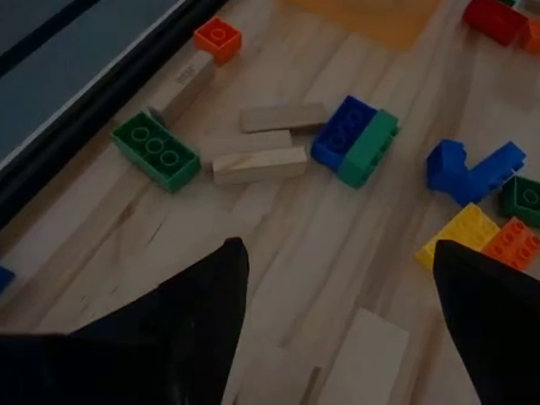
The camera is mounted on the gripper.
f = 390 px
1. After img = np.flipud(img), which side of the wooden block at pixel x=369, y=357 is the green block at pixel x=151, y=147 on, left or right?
left
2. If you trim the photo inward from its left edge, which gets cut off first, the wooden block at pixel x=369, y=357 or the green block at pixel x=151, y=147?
the green block
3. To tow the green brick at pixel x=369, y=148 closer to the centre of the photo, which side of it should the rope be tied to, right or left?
left
